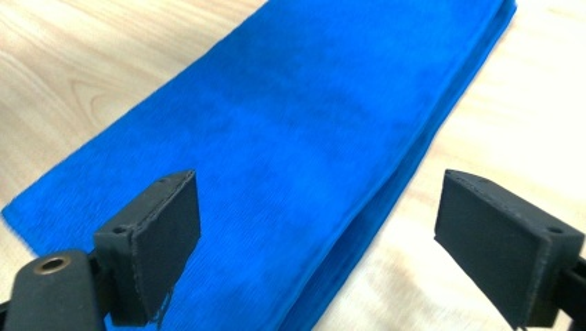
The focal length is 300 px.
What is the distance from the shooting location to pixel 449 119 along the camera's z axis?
16.5 centimetres

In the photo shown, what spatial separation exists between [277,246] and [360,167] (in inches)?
2.23

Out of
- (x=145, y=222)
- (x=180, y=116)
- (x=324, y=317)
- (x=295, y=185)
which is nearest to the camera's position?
(x=145, y=222)

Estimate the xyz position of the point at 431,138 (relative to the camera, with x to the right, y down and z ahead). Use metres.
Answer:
(0.074, -0.014, 0.159)

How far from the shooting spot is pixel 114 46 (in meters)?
0.229

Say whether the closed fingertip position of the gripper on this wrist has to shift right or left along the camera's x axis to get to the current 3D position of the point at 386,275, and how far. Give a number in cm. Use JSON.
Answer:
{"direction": "right", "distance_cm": 3.1}

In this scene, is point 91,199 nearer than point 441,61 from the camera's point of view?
Yes

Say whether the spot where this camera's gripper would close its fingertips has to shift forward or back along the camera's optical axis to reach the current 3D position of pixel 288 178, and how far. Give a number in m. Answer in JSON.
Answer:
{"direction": "forward", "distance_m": 0.037}

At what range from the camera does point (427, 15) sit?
0.205m

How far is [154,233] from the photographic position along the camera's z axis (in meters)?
0.068

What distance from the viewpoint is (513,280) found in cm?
6.6

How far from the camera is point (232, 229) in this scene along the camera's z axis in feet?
0.450

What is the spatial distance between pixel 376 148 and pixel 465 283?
0.072 meters

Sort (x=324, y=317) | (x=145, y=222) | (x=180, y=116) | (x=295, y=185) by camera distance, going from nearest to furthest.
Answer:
(x=145, y=222) < (x=324, y=317) < (x=295, y=185) < (x=180, y=116)

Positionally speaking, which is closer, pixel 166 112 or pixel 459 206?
pixel 459 206

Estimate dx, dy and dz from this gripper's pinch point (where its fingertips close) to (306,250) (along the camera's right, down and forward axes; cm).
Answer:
(-0.3, 3.1, 1.9)

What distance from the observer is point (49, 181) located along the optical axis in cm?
15.5

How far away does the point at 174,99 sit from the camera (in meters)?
0.185

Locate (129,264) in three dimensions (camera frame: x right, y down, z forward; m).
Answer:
(-0.034, 0.021, 0.062)

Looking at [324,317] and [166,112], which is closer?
[324,317]

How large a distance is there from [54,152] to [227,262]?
13.5cm

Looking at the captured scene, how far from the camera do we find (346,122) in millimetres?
165

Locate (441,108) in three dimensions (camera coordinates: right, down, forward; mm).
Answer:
(84, -32, 168)

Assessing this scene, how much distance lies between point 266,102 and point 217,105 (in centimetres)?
2.9

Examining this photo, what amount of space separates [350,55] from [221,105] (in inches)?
3.41

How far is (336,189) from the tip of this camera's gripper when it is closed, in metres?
0.036

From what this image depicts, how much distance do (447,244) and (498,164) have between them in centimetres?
8.6
